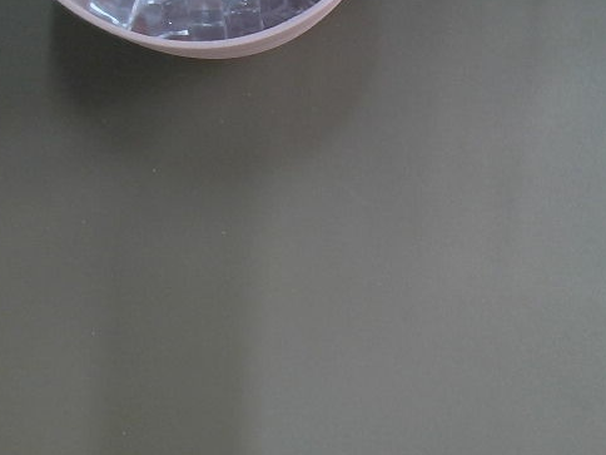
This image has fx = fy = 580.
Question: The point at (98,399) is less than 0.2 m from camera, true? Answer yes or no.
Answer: no

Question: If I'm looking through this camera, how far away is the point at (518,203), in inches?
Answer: Somewhere near 14.2 in.

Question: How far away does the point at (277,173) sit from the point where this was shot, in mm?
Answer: The camera is 367 mm from the point at (277,173).

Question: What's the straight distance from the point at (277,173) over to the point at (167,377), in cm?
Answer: 14.5 cm

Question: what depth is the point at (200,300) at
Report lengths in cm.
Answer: Depth: 36.6 cm.

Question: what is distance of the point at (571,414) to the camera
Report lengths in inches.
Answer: Approximately 14.0 in.

